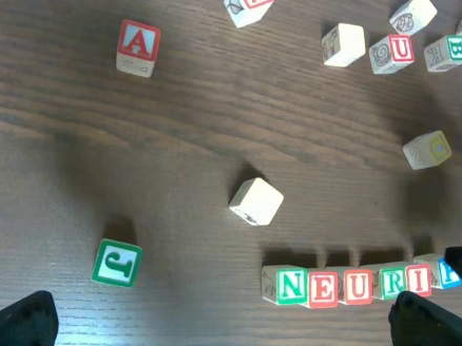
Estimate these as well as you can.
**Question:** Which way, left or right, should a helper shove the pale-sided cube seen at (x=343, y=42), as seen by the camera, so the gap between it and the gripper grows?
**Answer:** right

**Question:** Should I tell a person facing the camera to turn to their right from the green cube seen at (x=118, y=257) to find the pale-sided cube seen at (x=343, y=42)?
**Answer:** no

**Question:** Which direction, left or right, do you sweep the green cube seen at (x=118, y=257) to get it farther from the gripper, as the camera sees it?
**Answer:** left

